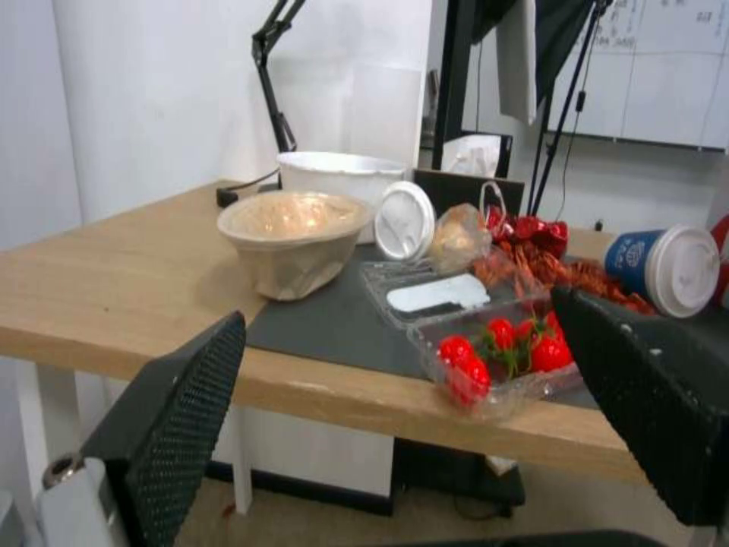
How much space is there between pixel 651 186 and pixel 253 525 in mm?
3105

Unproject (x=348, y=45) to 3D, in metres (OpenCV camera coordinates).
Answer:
(-0.043, -0.383, 0.796)

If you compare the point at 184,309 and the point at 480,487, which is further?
the point at 480,487

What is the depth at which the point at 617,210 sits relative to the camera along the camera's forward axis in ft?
9.087

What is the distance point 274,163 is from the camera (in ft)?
2.896

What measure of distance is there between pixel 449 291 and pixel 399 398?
148mm

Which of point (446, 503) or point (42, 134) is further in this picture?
point (446, 503)

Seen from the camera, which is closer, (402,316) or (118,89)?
(402,316)

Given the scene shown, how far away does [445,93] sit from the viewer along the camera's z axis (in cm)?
102.6

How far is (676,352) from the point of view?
0.077 m

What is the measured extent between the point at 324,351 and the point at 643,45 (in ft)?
9.031

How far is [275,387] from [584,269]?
0.413m

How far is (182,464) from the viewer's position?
8.4 cm

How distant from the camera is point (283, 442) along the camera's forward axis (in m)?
1.079

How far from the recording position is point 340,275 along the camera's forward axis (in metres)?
0.455

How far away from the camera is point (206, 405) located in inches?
3.69

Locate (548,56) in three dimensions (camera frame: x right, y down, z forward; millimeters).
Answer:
(599, -559, 1219)

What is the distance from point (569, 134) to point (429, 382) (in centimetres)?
255.5

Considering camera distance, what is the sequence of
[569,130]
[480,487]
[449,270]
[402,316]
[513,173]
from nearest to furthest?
[402,316] → [449,270] → [480,487] → [569,130] → [513,173]

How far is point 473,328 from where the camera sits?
0.326 meters

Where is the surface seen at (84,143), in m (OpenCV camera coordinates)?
(-0.724, -0.264, 0.926)

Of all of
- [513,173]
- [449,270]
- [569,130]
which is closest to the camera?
[449,270]

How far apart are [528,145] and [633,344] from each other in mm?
2811
